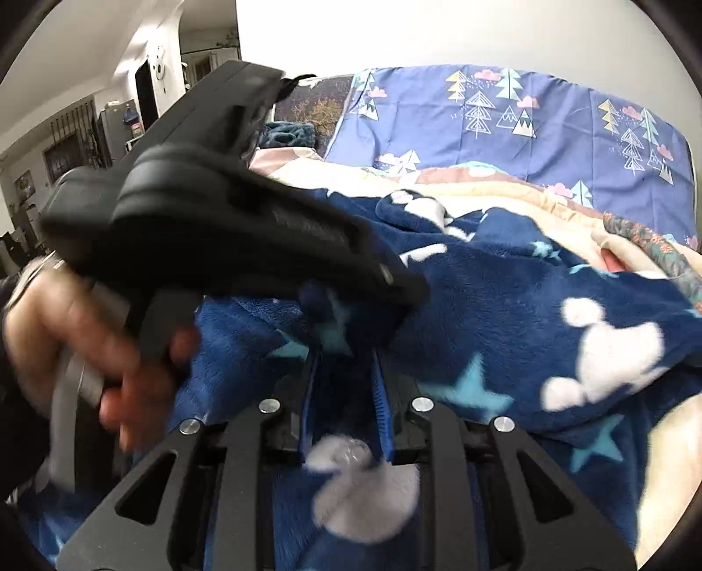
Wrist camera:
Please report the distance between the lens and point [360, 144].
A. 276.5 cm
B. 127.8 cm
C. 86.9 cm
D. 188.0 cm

C.

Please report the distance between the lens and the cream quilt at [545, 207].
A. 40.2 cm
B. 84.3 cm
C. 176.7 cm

A.

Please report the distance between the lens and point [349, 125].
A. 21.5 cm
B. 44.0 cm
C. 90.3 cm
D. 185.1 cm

C.

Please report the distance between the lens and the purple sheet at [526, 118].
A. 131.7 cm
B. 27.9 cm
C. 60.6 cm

C.

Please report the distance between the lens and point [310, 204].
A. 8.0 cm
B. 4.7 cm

A.

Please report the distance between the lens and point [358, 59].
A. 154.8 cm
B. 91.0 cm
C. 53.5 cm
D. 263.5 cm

B.

